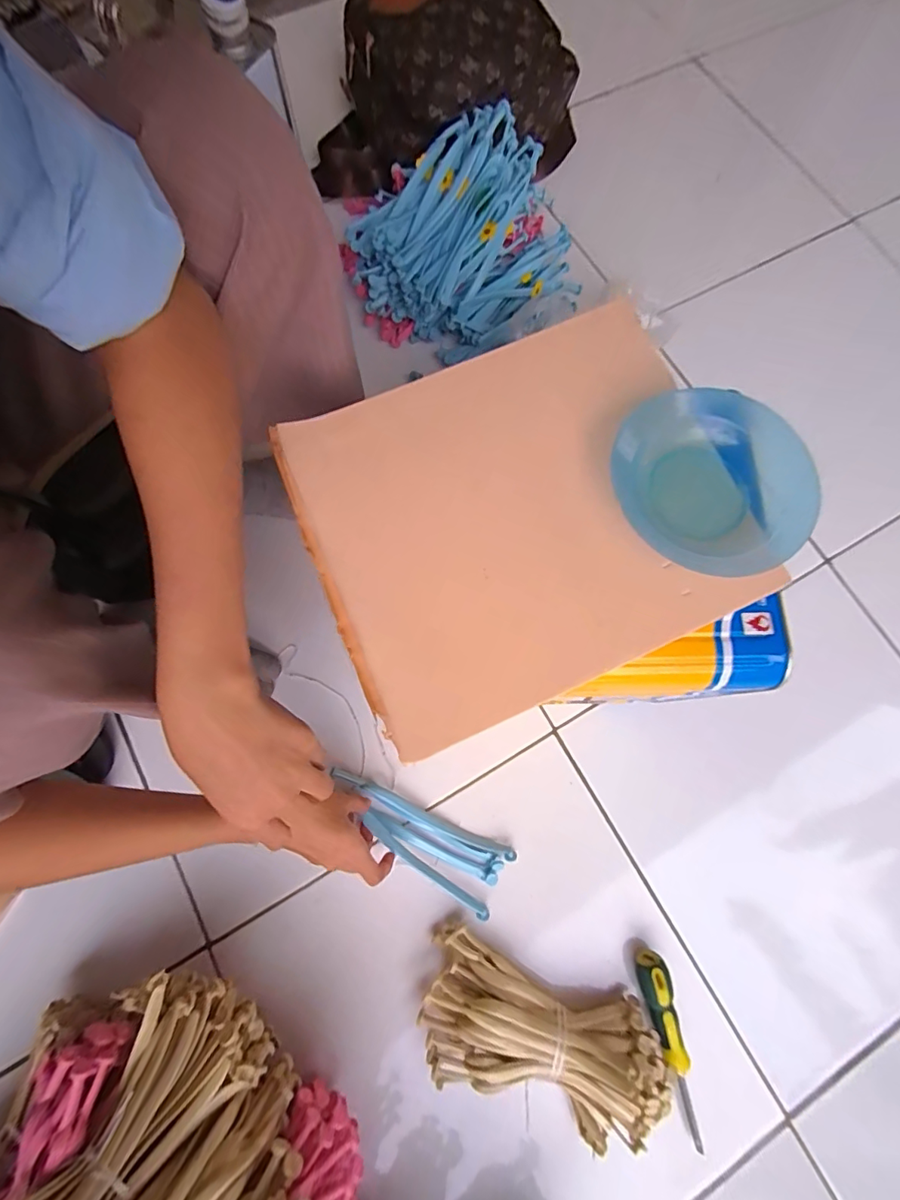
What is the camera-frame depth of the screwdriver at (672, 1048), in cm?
45.7
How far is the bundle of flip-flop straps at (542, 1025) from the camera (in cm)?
44.4
